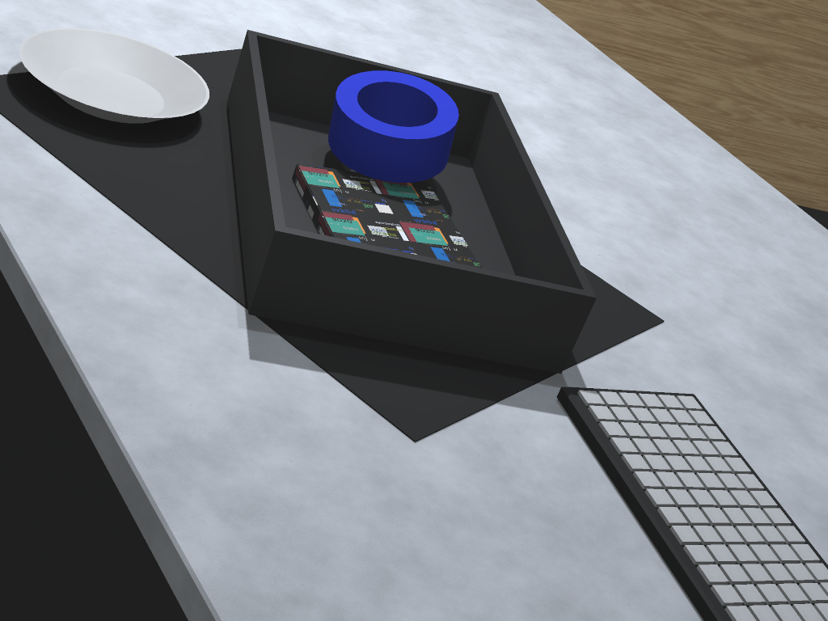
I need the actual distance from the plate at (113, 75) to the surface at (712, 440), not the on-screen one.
Estimated: 64.9 centimeters.

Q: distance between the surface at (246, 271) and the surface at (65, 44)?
That's roughly 36.4 centimeters.

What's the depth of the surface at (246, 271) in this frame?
Maybe 108.3 centimeters.

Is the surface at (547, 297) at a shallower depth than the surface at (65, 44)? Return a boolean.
True

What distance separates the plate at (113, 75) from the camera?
Looks like 130.4 centimeters.

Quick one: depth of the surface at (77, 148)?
117.0 centimeters.

